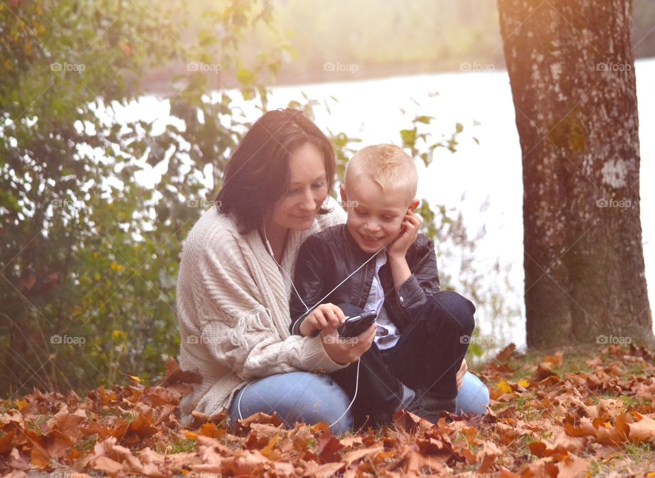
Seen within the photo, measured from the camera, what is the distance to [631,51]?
14.6 feet

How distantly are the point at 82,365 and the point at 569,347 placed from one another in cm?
276

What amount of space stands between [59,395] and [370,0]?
9.93 m

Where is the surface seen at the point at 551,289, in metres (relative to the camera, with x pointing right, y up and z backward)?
(1.29, -0.29, -4.52)

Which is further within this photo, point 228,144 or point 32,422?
point 228,144

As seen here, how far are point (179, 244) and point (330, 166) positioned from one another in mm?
1691

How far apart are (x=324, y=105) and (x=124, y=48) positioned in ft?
4.14

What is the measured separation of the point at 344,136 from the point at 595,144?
4.76ft

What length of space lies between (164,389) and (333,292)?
3.66ft

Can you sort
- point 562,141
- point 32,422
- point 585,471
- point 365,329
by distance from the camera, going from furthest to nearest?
point 562,141 > point 32,422 > point 365,329 > point 585,471

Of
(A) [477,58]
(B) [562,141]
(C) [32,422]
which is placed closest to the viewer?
(C) [32,422]

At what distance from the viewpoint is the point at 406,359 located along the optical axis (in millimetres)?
3037

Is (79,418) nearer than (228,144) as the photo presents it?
Yes

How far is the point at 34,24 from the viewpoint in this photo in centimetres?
442

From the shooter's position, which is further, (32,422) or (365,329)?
(32,422)

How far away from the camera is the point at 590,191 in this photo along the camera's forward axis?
174 inches

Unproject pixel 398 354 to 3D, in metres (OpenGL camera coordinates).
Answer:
(0.27, -0.45, -3.05)

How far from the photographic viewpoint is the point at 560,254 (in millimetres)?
4496

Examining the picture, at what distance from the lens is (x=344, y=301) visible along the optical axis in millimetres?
3031

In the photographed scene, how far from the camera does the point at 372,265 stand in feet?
10.2

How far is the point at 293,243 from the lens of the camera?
3.25 m

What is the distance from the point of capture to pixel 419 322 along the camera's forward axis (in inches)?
118

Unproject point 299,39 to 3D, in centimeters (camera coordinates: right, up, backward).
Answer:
(-45, 327, -1291)
